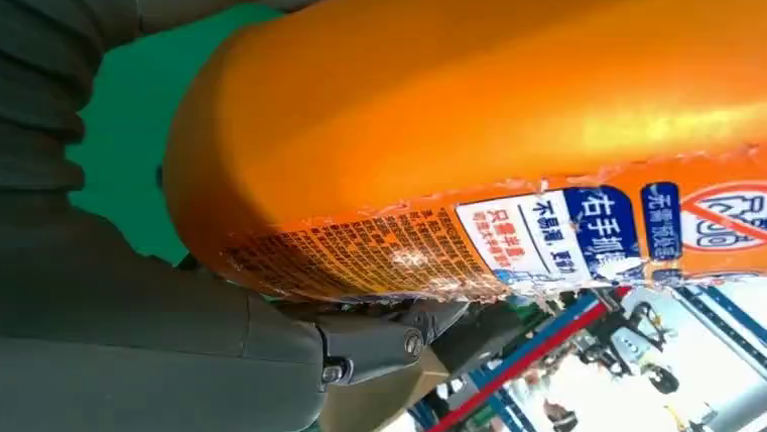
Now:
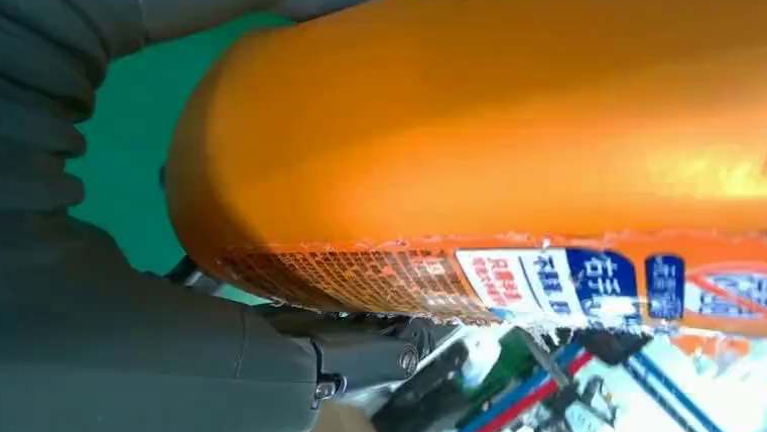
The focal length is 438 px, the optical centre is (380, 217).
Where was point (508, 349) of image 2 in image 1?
hidden
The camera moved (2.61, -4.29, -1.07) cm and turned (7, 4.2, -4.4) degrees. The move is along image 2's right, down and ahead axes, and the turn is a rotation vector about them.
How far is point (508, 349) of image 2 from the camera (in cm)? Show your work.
Same point in image 1: hidden, so can't triangulate
Estimated depth ~ 235.4 cm
